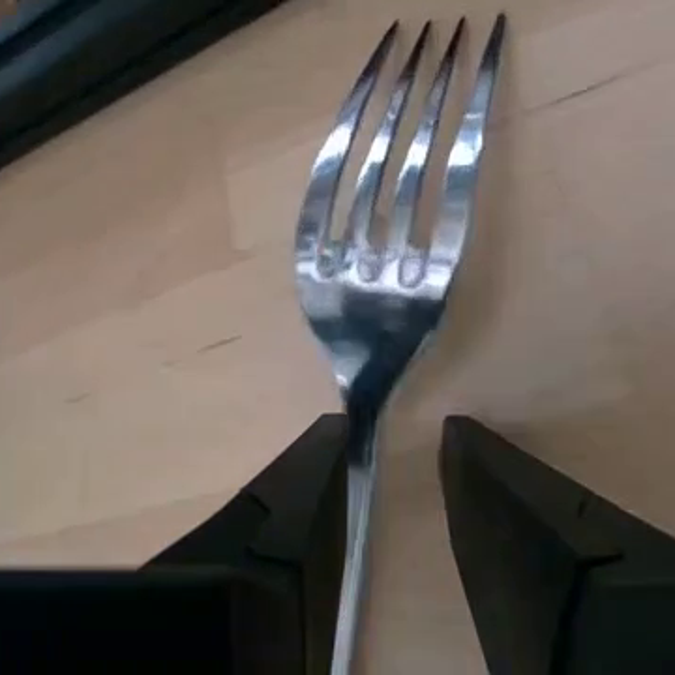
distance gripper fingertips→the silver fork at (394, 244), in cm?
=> 3.5
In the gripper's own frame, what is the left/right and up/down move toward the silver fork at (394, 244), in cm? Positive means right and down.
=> [-0.2, -3.3]
